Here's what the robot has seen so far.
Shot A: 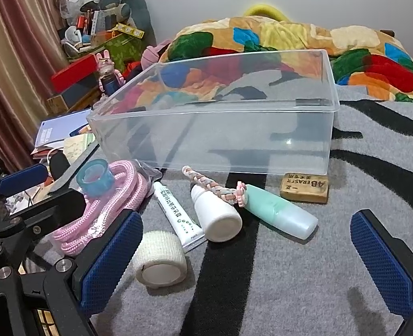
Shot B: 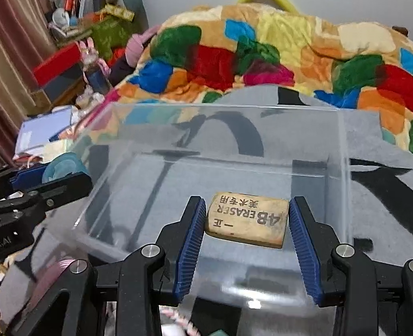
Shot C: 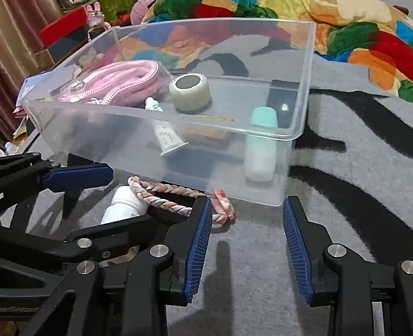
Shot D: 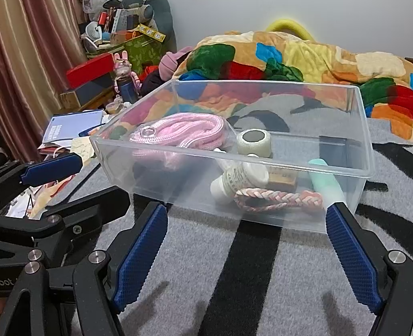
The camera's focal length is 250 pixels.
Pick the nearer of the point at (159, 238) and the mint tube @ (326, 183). point at (159, 238)
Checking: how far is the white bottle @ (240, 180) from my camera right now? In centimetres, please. 18.5
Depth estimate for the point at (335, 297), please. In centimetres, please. 13.9
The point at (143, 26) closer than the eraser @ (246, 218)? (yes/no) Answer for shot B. No.
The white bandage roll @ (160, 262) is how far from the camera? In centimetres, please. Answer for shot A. 14.9
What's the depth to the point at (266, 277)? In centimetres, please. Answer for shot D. 16.8
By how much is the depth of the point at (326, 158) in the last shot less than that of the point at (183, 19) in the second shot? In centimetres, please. 43.3
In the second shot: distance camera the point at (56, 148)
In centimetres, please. 73.1
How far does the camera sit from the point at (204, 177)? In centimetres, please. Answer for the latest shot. 20.0
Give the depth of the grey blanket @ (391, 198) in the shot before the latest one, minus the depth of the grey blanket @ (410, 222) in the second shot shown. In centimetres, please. -2.5
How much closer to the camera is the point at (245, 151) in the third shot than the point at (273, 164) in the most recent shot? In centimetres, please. 3.2
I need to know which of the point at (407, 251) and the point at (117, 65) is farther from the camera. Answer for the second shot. point at (117, 65)
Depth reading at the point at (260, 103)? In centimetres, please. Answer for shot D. 30.1
